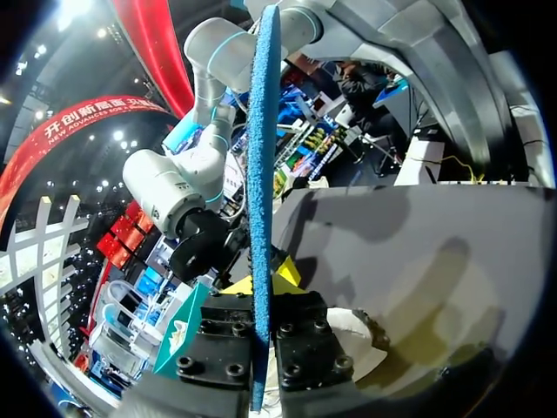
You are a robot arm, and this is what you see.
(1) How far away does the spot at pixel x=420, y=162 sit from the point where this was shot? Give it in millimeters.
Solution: Around 558 mm
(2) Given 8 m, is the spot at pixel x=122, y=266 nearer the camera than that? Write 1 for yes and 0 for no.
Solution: 1
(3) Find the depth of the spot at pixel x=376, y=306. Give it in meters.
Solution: Around 0.215 m
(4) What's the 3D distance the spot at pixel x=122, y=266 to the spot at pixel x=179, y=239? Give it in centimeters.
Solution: Around 707.8 cm
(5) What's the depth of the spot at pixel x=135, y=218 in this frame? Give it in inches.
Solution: Around 209.0 in
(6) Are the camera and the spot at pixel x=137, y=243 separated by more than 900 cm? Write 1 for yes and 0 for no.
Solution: 0
